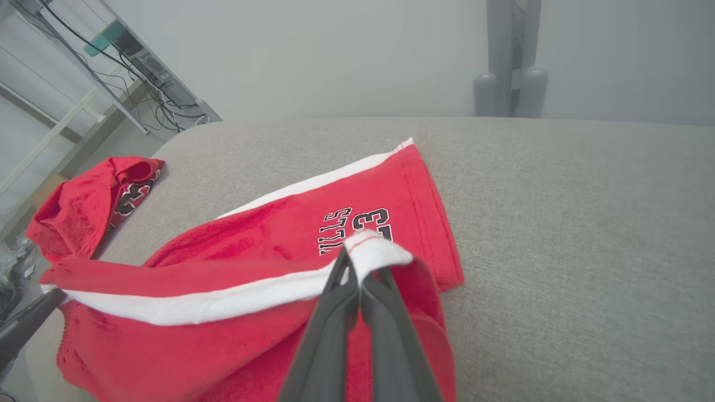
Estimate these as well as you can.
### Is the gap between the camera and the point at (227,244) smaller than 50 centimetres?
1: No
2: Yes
2: Yes

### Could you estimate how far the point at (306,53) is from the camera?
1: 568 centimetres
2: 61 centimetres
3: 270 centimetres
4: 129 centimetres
2: 61 centimetres

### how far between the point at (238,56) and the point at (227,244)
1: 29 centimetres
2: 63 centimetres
2: 63 centimetres

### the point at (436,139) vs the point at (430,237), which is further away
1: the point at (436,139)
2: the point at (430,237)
1: the point at (436,139)

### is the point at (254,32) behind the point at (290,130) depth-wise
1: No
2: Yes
2: Yes

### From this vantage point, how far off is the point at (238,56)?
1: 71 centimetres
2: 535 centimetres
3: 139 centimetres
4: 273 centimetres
1: 71 centimetres

